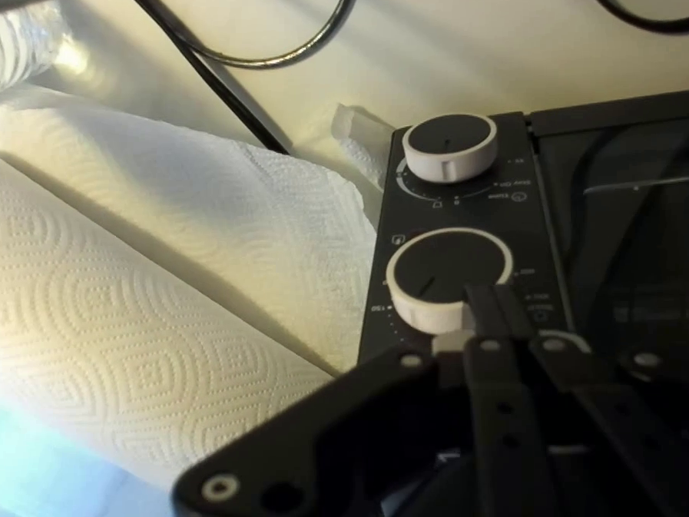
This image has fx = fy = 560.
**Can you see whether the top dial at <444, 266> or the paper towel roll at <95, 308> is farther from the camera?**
The paper towel roll is farther.

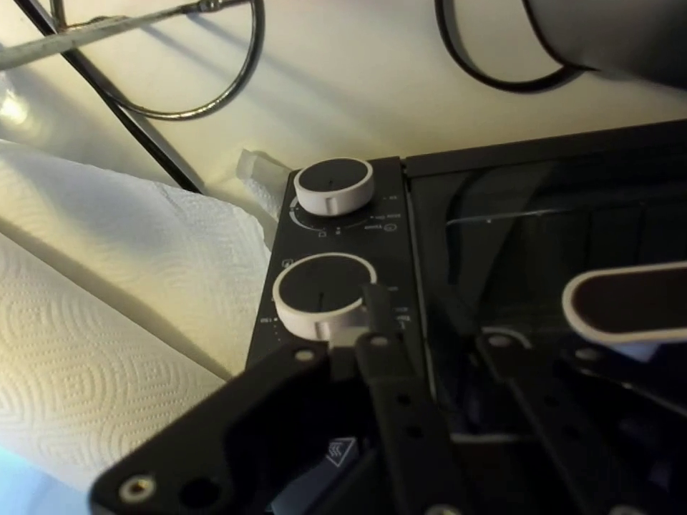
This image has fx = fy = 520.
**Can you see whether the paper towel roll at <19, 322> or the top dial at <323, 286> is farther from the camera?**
The paper towel roll is farther.

